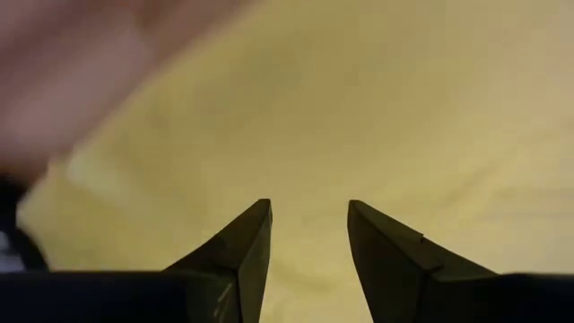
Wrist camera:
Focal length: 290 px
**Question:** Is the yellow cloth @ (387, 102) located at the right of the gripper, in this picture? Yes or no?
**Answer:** Yes

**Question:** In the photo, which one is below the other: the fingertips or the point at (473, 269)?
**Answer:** The point at (473, 269)

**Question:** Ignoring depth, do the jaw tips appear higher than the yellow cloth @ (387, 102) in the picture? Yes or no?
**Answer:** No

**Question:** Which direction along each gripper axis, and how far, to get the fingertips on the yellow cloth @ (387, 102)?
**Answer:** Right: 3.5 cm, up: 3.6 cm, forward: 3.8 cm

